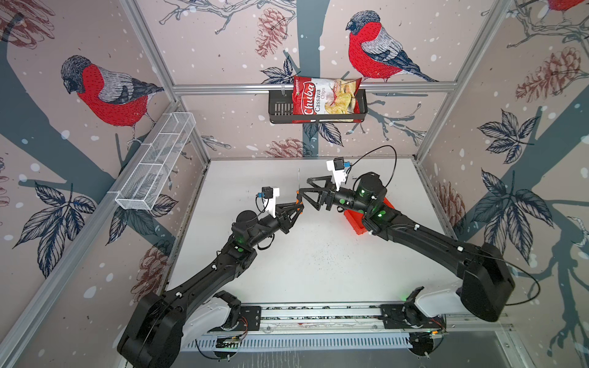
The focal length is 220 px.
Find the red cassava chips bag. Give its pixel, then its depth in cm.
(320, 97), 88.8 cm
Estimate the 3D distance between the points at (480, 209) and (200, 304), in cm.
98.0
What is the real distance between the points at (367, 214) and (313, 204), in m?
0.146
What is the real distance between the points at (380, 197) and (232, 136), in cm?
86.5
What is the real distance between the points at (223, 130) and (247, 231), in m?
0.708
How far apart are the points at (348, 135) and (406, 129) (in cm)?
29.6
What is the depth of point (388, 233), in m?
0.576
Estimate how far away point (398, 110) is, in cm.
106.9
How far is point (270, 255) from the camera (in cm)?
88.5
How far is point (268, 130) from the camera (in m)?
1.146
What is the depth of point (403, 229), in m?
0.544
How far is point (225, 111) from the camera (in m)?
1.055
